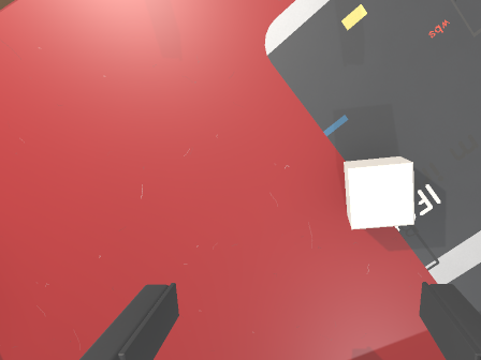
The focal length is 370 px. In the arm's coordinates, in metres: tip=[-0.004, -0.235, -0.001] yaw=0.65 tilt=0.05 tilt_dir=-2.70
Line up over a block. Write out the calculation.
Block: pixel (379, 192)
Going straight down, the gripper lands at: (306, 219)
Error right in the picture ~ 0.036 m
Error up in the picture ~ 0.022 m
Picture right, in the arm's axes = (cos(yaw), sin(yaw)) = (cos(0.65), sin(0.65)) = (0.796, 0.605)
Picture up, in the arm's axes = (-sin(yaw), cos(yaw)) = (-0.605, 0.796)
Move = error right * picture right + error up * picture up = 0.036 * (0.796, 0.605) + 0.022 * (-0.605, 0.796) = (0.015, 0.039) m
New position = tip + move = (-0.004, -0.235) + (0.015, 0.039) = (0.011, -0.196) m
Length of the move = sqrt(0.015**2 + 0.039**2) = 0.042 m
Lined up before the move (within 0.02 m)? 0.042 >= 0.02, so no
